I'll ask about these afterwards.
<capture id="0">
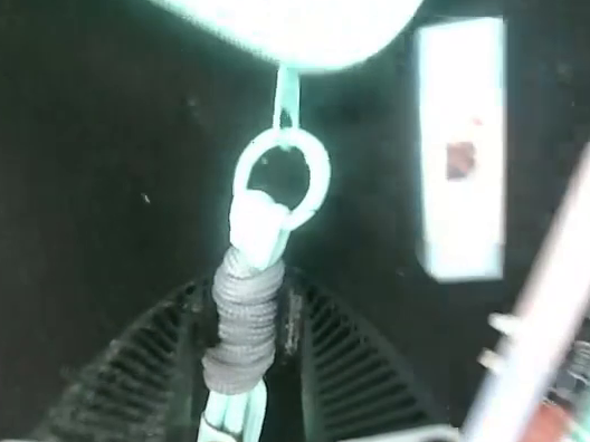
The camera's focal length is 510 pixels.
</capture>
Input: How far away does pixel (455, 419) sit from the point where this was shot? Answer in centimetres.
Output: Pixel (455, 419) sits about 15.5 cm away.
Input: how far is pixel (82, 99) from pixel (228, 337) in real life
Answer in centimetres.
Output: Around 7.7 cm.
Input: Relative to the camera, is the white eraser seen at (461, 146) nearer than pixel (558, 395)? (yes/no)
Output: yes
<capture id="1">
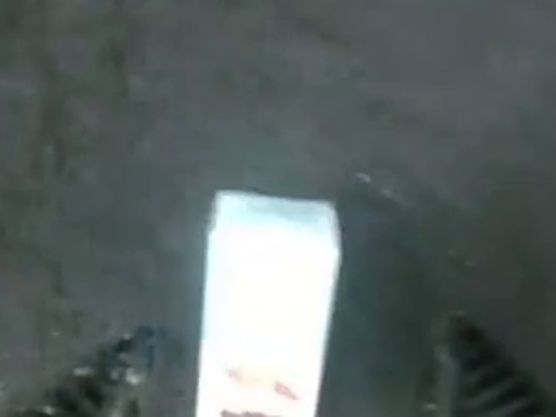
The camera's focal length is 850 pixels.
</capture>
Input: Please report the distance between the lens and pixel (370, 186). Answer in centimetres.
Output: Roughly 12.2 cm from the viewpoint.
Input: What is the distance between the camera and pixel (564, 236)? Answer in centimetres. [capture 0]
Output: Depth: 13.1 cm.
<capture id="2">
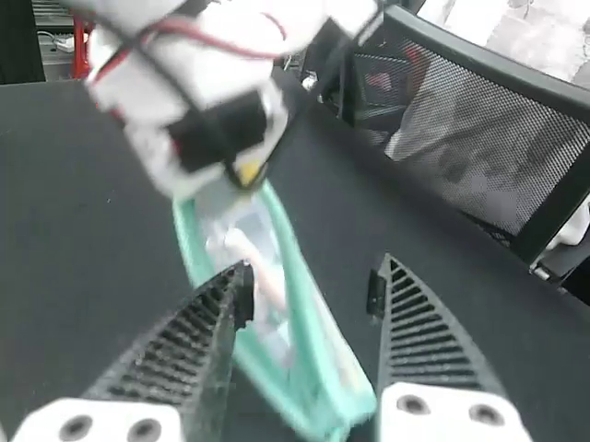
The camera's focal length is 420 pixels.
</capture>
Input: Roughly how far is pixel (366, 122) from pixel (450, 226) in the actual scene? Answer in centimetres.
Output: I'd say 26.2 cm.
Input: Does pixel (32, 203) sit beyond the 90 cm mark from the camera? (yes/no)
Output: no
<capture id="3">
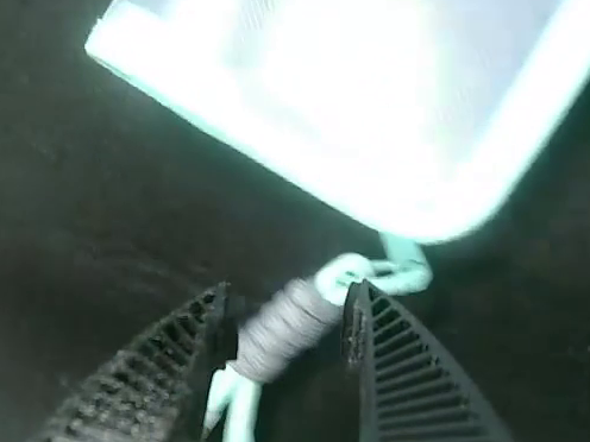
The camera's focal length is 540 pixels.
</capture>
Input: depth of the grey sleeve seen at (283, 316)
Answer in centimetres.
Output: Estimated at 15.5 cm.
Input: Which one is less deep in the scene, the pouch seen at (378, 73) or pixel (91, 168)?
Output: The nearer one is the pouch seen at (378, 73).
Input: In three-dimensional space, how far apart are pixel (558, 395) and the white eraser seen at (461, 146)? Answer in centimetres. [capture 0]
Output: 7.5 cm
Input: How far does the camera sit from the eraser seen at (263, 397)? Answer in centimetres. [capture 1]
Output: The camera is 12.2 cm from the eraser seen at (263, 397).
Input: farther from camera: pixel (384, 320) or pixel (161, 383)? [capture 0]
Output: Pixel (384, 320) is the farther one.
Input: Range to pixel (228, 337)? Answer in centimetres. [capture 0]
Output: Somewhere near 12.4 cm.
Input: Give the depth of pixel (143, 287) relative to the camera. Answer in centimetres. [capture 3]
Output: It's roughly 18.5 cm from the lens.
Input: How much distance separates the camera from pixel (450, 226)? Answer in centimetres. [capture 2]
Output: I'd say 50.1 cm.
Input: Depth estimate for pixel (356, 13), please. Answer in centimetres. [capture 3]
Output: It's about 17.0 cm away.
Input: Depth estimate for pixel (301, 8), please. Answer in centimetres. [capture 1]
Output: Maybe 11.2 cm.
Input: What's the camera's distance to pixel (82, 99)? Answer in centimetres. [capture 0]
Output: Looks like 13.9 cm.
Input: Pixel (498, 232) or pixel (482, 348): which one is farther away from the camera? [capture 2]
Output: Pixel (498, 232) lies farther out.
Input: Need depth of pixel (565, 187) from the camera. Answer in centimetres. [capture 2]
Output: Roughly 49.7 cm.
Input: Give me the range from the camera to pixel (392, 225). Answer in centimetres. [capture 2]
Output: The camera is 48.0 cm from pixel (392, 225).
